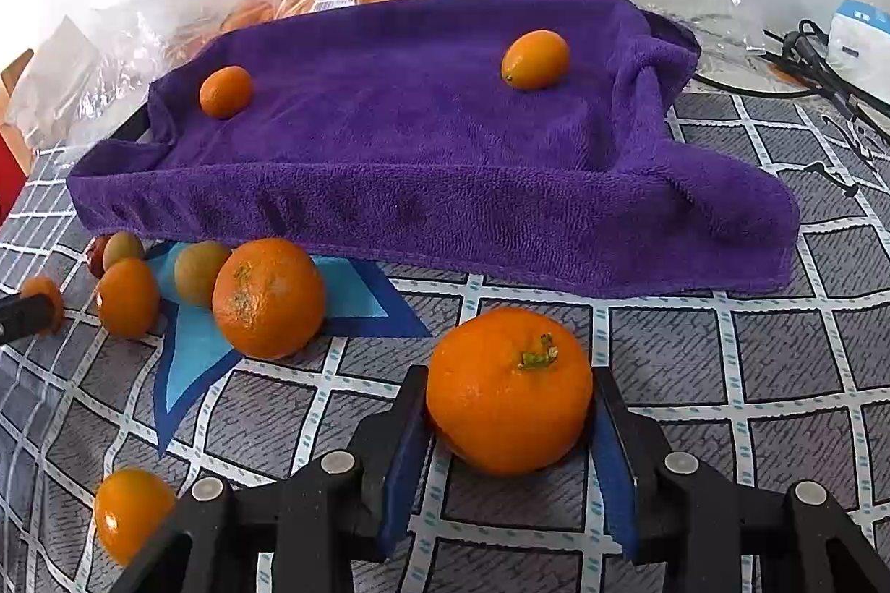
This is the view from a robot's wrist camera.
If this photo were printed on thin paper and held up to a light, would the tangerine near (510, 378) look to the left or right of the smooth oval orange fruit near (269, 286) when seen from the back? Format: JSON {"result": "left"}
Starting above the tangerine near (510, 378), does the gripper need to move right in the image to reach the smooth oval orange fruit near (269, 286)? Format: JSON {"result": "no"}
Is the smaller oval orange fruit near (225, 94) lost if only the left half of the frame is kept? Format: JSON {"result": "no"}
